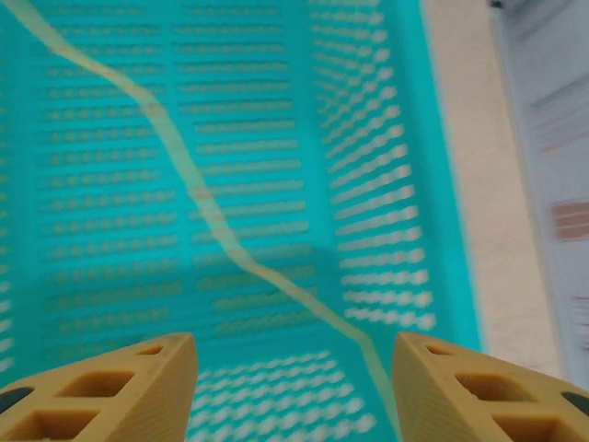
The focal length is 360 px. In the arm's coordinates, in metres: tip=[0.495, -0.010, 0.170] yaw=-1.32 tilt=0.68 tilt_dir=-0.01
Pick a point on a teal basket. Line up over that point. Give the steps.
Teal basket: pixel (301, 106)
Spot straight below the gripper: (249, 312)
Offset right in the picture ≈ 0.035 m
Offset up in the picture ≈ 0.147 m
Picture right, in the arm's axes = (cos(yaw), sin(yaw)) = (cos(-1.32), sin(-1.32)) = (0.248, -0.969)
Picture up, in the arm's axes = (-sin(yaw), cos(yaw)) = (0.969, 0.248)
Move = offset right × picture right + offset up × picture up = 0.035 × (0.248, -0.969) + 0.147 × (0.969, 0.248) = (0.151, 0.003) m
Target = tip + move = (0.495, -0.010) + (0.151, 0.003) = (0.646, -0.007) m
Length of the move = √(0.151² + 0.003²) = 0.151 m
Already lined up (within 0.02 m)? 0.151 ≥ 0.02, so no
